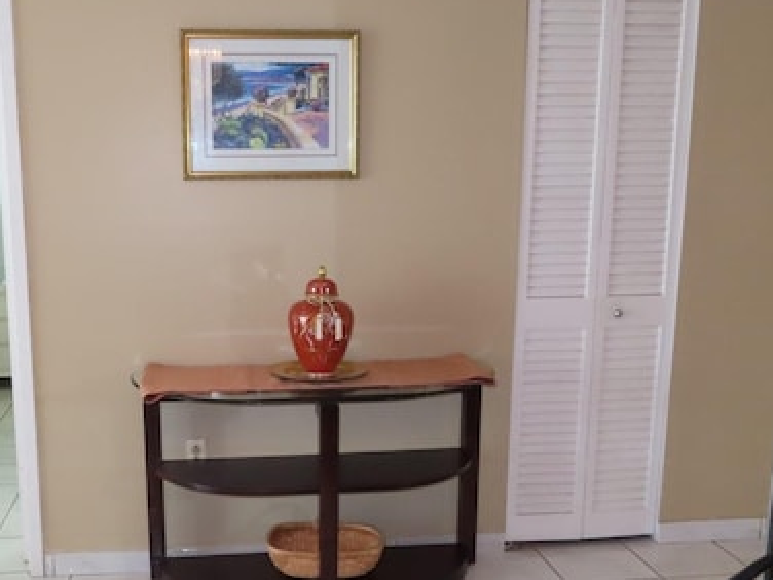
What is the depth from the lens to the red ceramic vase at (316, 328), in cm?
285.2
